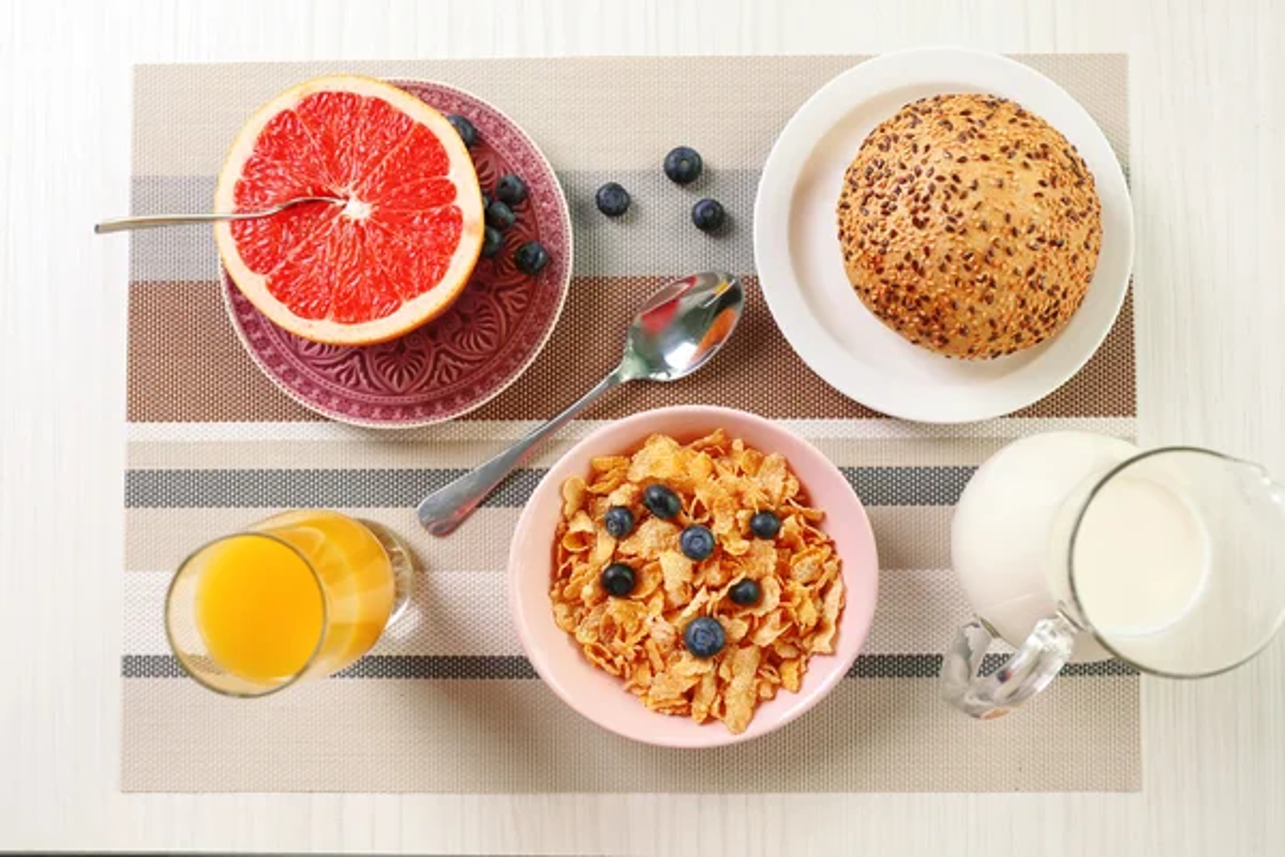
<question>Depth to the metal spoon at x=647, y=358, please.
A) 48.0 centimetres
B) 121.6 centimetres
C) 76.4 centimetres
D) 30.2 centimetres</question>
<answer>C</answer>
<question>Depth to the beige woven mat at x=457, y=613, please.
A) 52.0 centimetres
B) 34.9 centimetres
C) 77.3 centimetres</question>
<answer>C</answer>
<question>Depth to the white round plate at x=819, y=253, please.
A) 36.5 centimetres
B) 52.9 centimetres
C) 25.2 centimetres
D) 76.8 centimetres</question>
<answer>D</answer>
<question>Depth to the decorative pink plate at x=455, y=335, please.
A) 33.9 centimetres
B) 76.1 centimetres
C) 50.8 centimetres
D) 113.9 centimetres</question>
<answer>B</answer>
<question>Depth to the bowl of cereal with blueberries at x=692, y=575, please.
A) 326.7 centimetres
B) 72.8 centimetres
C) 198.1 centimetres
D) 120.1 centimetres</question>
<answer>B</answer>
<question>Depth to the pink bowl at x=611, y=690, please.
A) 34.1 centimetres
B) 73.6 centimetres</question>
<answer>B</answer>
